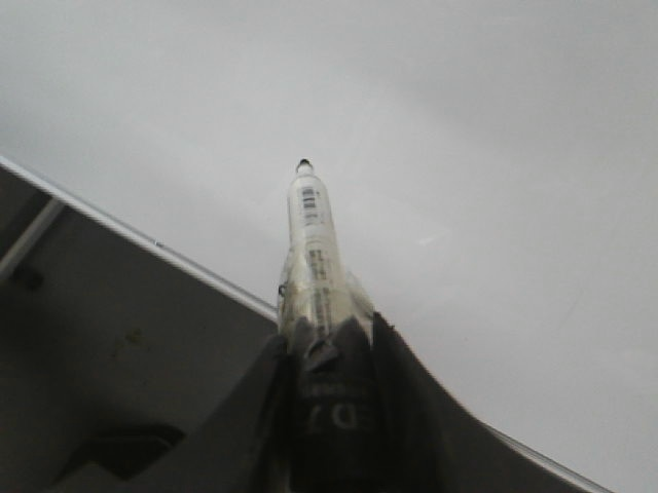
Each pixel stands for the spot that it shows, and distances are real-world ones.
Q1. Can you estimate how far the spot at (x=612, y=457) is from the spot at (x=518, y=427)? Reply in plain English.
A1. The direct distance between the spot at (x=518, y=427) and the spot at (x=612, y=457) works out to 2.8 inches.

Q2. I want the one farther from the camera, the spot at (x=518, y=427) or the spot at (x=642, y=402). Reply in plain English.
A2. Of the two, the spot at (x=518, y=427) and the spot at (x=642, y=402), the farther is the spot at (x=518, y=427).

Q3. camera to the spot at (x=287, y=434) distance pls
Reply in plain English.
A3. The spot at (x=287, y=434) appears at a camera distance of 2.9 inches.

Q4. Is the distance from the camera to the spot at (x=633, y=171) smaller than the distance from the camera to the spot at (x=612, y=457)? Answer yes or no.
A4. Yes.

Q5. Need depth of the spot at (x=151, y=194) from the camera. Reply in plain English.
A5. From where the picture was taken, the spot at (x=151, y=194) is about 18.9 inches away.

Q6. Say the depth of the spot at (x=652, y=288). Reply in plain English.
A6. Measured from the camera, the spot at (x=652, y=288) is 12.5 inches away.

